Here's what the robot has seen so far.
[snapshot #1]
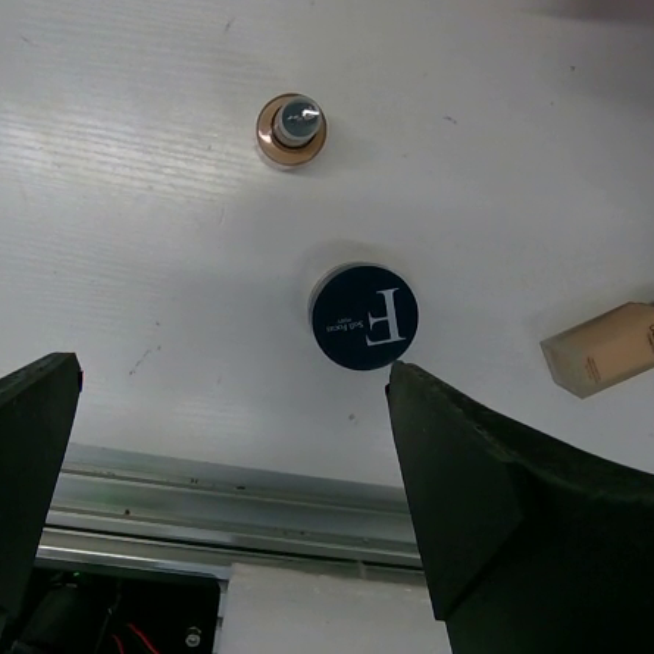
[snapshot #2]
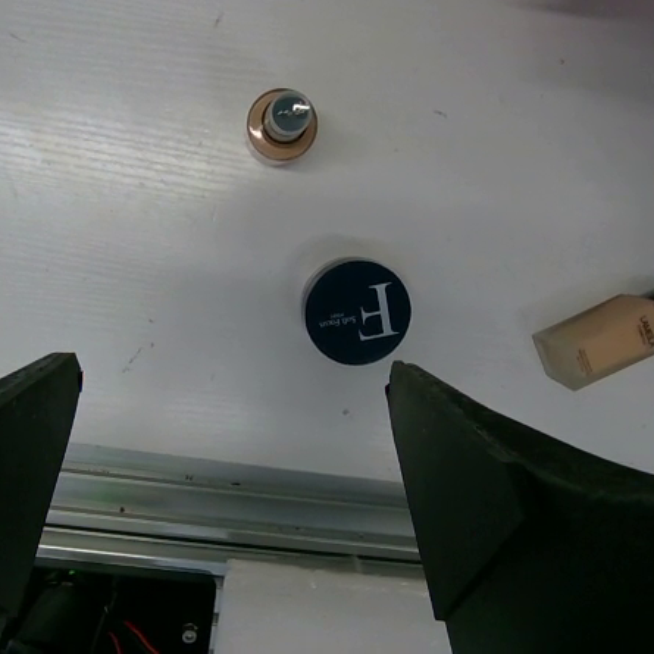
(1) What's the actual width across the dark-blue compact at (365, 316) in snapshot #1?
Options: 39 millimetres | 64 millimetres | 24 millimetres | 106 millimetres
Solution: 64 millimetres
